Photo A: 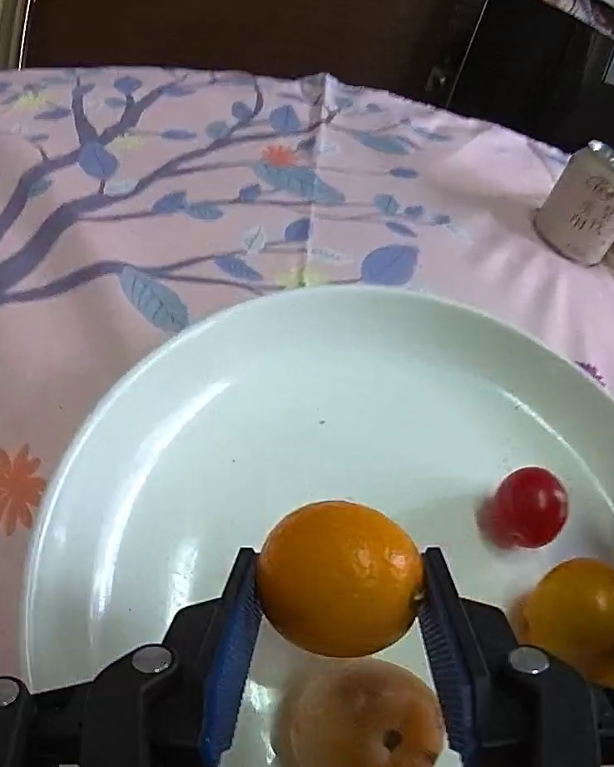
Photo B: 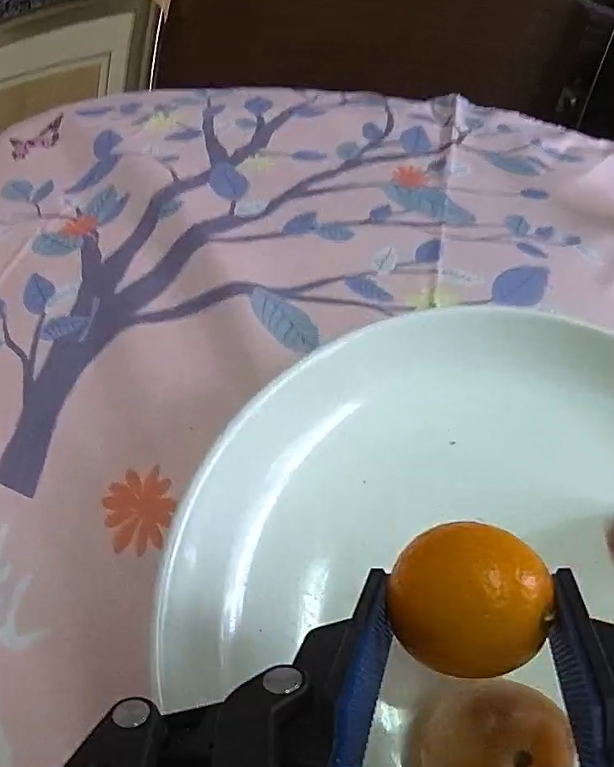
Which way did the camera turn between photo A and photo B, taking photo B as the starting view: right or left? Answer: Right.
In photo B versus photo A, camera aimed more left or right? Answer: Left.
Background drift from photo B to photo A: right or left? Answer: Left.
